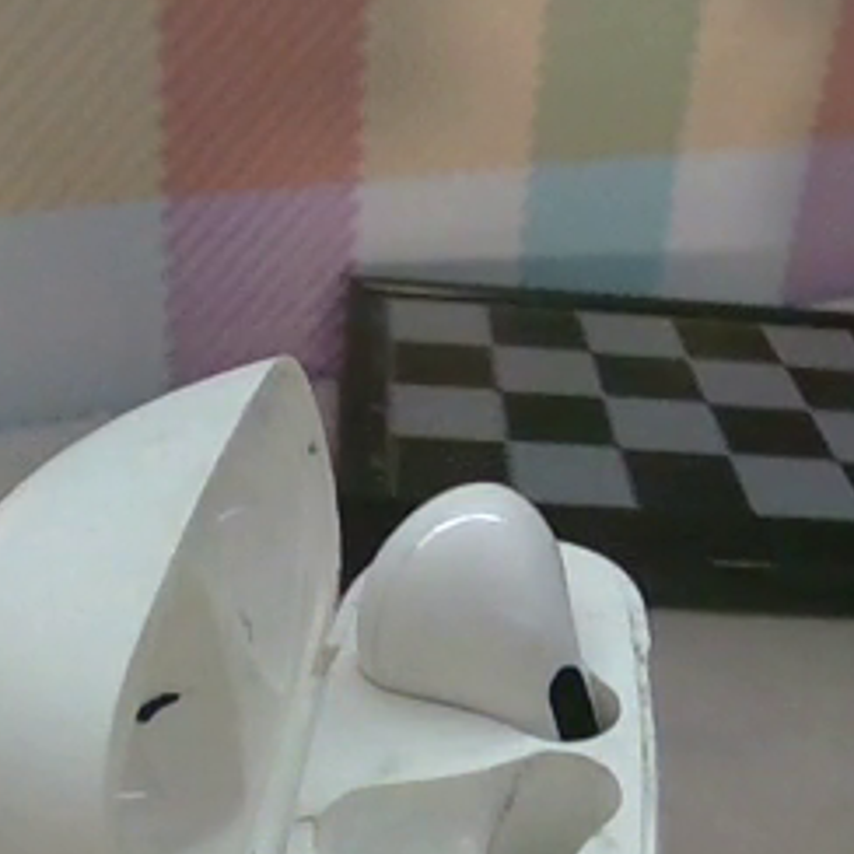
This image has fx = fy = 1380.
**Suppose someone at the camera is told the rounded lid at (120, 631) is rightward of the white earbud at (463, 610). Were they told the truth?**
No

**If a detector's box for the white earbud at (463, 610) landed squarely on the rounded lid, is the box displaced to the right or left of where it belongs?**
Left

